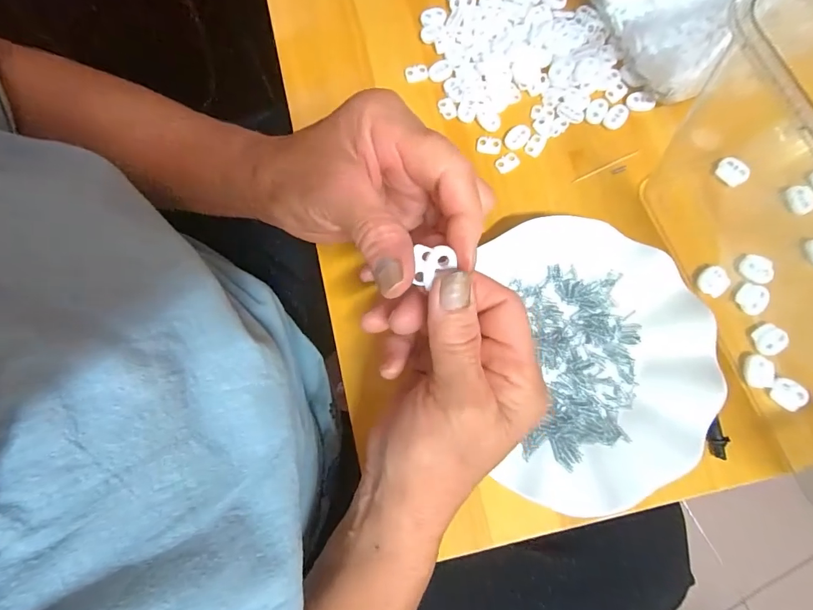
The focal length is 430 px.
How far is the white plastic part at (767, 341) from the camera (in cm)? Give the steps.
Opposite edges: (750, 338), (789, 338)
Physical size ≈ 2.7 cm
Size in pixels = 789 − 750 = 39 px
Distance from the camera = focal length × physical size ÷ size in pixels = 430 × 2.7 ÷ 39 = 29.8 cm
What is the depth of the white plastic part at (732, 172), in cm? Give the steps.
Opposite edges: (713, 172), (750, 172)
Physical size ≈ 2.8 cm
Size in pixels = 750 − 713 = 37 px
Distance from the camera = focal length × physical size ÷ size in pixels = 430 × 2.8 ÷ 37 = 32.5 cm
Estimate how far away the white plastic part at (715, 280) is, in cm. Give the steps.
Opposite edges: (695, 281), (731, 281)
Physical size ≈ 2.6 cm
Size in pixels = 731 − 695 = 36 px
Distance from the camera = focal length × physical size ÷ size in pixels = 430 × 2.6 ÷ 36 = 31.1 cm
